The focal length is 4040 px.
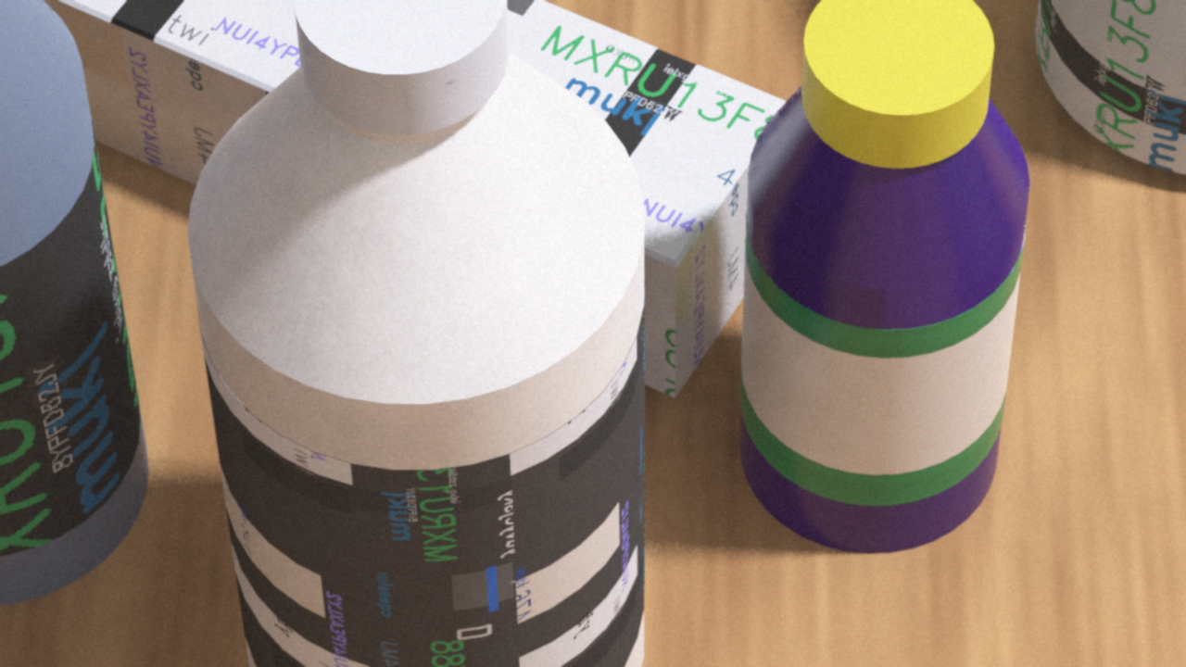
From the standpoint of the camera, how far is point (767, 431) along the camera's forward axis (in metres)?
0.699

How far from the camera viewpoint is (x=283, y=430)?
0.604 metres

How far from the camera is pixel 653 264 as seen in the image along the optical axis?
27.73 inches

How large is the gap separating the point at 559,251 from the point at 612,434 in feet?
0.142

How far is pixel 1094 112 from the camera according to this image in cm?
75.7

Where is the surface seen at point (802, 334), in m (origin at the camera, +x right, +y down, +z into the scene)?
(0.035, 0.000, 0.669)

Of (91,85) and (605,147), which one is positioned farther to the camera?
(91,85)

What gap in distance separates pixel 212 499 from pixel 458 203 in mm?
157

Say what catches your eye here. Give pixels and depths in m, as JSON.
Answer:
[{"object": "bottle", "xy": [426, 352], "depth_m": 0.586}]

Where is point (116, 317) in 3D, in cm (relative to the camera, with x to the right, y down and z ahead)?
(-8.0, -0.3, 68.0)

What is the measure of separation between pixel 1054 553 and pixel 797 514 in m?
0.046

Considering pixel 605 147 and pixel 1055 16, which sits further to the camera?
pixel 1055 16

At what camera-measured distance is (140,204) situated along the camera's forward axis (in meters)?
0.762

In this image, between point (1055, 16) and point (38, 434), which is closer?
point (38, 434)

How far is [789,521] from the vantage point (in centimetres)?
71.3

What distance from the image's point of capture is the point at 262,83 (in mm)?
727

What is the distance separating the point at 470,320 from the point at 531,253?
0.52 inches

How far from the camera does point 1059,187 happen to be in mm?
762
